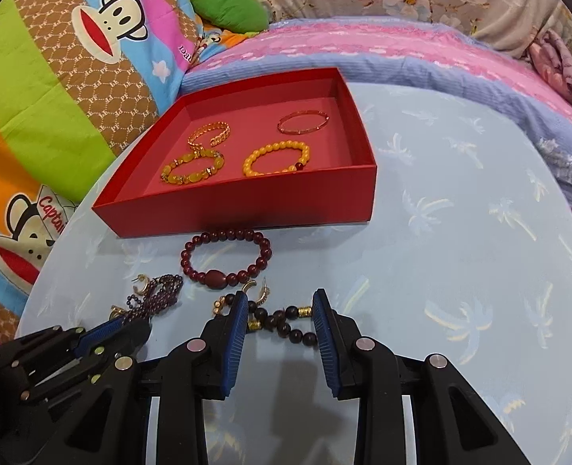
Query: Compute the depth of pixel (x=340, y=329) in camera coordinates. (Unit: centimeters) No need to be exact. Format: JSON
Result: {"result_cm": 9}
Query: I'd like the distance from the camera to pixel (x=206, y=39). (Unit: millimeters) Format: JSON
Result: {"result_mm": 574}
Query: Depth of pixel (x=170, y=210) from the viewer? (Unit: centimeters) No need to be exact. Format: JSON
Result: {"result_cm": 17}
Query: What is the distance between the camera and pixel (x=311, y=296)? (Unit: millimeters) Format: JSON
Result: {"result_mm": 148}
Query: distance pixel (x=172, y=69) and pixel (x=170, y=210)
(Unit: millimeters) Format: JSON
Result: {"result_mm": 479}
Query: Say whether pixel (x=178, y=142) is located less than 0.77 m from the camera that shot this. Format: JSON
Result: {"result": true}
